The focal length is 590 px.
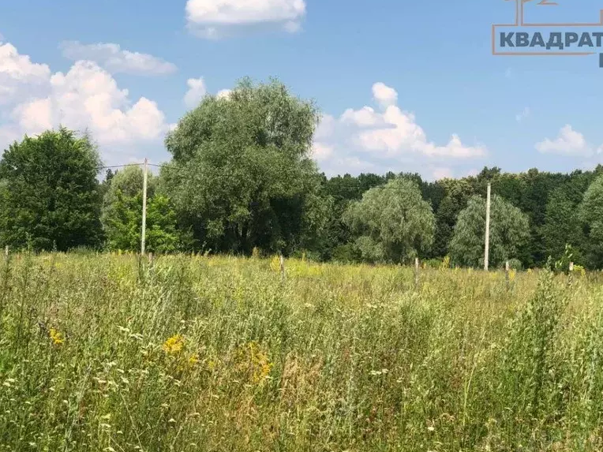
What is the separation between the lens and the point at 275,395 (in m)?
5.44

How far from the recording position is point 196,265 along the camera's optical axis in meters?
14.7

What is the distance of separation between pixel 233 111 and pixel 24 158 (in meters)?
15.5

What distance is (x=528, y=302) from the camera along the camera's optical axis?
5.70 metres

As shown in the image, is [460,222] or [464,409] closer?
[464,409]

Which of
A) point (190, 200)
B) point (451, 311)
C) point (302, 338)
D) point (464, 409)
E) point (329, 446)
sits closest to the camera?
point (329, 446)

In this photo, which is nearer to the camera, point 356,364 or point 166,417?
point 166,417

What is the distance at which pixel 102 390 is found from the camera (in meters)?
4.25

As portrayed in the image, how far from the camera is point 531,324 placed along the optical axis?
544 centimetres

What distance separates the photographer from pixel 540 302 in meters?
5.42

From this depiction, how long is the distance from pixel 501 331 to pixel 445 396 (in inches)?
110

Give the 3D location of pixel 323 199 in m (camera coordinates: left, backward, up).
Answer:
(-1.59, -43.70, 1.93)

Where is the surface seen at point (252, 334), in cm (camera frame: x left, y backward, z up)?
(56, -688, -126)

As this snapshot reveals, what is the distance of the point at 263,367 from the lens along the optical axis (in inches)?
220

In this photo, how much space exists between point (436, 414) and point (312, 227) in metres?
37.6

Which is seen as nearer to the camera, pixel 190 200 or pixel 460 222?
pixel 190 200

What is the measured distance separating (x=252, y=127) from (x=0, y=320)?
3714 centimetres

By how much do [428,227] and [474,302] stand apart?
173 feet

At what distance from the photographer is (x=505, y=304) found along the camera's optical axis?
36.3 ft

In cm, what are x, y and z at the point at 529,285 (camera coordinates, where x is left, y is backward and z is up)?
(-611, -1600, -160)

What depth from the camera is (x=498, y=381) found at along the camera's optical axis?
537 cm

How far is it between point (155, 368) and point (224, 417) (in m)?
0.72

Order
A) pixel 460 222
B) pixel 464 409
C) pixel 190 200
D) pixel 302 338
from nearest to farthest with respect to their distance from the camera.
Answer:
1. pixel 464 409
2. pixel 302 338
3. pixel 190 200
4. pixel 460 222
